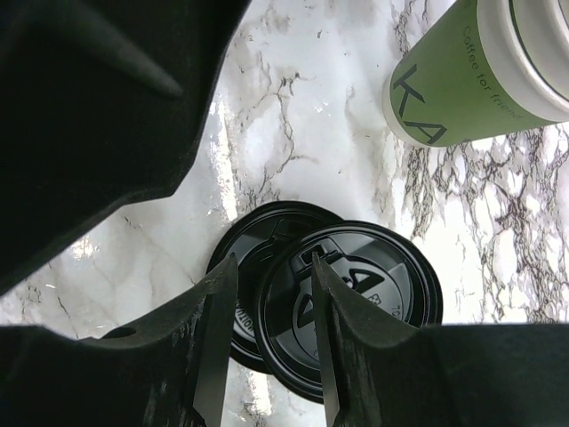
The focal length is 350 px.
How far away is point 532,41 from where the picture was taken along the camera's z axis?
12.3cm

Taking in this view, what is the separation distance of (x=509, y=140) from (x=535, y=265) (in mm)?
98

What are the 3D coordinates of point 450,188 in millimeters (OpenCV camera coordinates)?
(117, -19, 248)

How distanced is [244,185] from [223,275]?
0.099 m

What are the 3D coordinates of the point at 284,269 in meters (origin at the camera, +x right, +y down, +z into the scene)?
(-0.001, 0.026, 0.171)

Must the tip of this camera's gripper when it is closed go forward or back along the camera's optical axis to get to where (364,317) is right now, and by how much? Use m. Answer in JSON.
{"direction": "back", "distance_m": 0.068}

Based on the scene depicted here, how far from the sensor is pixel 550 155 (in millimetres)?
275

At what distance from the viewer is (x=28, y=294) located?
0.177m

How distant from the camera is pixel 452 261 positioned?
0.245 m

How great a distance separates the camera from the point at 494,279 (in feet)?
0.834

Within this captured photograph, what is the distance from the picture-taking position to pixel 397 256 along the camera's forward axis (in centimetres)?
17.4

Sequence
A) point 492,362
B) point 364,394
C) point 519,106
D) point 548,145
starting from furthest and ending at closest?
point 548,145, point 519,106, point 364,394, point 492,362

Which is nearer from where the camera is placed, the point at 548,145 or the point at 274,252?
the point at 274,252

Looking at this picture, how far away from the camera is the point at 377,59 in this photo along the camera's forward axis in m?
0.237

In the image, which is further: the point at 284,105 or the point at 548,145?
the point at 548,145

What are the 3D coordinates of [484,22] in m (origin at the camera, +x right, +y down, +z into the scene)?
(0.080, -0.078, 0.139)

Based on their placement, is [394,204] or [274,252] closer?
[274,252]

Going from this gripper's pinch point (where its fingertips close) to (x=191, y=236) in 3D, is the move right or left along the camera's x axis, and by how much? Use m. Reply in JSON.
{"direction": "left", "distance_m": 0.048}

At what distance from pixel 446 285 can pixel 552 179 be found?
130 millimetres

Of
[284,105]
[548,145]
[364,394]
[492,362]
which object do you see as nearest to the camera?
[492,362]

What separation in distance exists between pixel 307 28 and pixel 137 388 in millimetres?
229

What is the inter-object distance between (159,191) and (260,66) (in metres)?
0.162

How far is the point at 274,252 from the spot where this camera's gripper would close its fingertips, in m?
0.038

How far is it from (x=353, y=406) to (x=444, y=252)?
0.203 metres

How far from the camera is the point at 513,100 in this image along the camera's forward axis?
14.5 centimetres

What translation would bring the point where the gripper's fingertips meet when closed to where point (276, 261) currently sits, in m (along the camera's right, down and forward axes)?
(0.001, 0.003, 0.020)

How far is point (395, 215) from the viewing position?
0.235 m
